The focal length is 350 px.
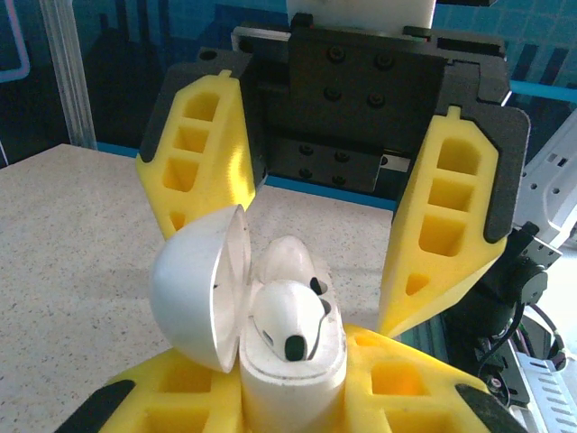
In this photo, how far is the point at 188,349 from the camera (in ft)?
0.202

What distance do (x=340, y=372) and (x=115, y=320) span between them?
37.9 centimetres

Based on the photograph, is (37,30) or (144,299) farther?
(37,30)

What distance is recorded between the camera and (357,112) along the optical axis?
0.434 feet

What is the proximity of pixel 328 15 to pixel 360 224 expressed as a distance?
1.618ft

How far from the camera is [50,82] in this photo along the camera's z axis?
69.0 centimetres

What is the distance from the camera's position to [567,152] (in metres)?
0.311

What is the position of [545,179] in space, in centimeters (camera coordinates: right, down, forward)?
(23.8, -3.4, 32.1)

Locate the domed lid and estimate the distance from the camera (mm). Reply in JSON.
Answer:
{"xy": [194, 298], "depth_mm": 58}

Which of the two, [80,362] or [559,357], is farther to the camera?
[559,357]

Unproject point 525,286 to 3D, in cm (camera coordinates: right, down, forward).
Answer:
(21.9, 6.5, 32.1)

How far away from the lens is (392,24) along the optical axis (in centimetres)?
12.4

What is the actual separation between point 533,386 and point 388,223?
31.3 centimetres

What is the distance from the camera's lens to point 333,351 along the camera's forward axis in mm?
62

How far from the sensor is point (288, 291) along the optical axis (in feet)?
0.219

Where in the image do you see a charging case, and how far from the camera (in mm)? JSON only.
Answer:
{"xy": [293, 365], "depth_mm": 59}

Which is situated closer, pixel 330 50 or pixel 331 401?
pixel 331 401

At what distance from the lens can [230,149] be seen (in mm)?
116

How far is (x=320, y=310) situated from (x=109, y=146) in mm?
849
